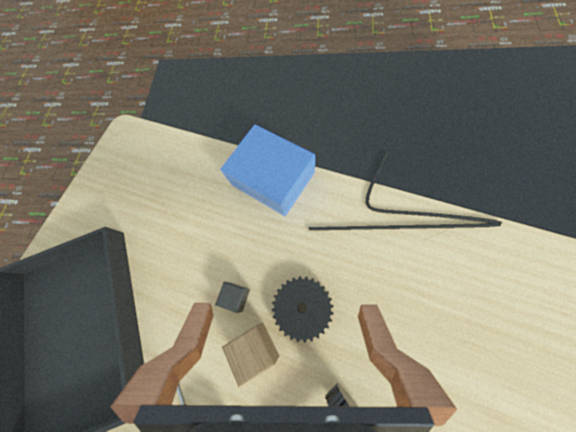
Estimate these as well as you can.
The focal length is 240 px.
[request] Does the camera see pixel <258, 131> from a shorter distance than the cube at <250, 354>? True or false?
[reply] false
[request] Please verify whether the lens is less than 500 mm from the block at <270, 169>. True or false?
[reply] true
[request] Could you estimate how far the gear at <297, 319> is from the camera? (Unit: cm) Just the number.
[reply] 20.4
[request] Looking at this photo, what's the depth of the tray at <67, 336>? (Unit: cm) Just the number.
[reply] 22.8
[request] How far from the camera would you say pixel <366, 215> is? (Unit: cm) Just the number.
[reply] 23.8
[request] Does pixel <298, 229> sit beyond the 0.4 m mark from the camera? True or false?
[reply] false
